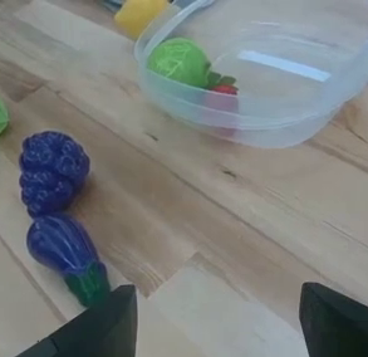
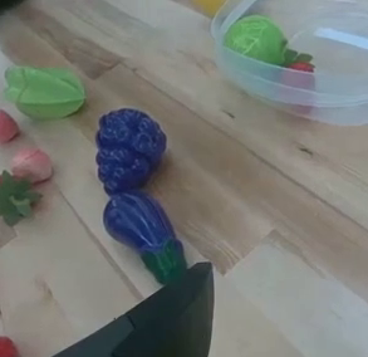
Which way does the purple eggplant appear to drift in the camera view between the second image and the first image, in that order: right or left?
Left

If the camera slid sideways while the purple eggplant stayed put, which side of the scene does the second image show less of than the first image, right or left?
Right

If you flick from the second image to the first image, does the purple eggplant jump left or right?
Left

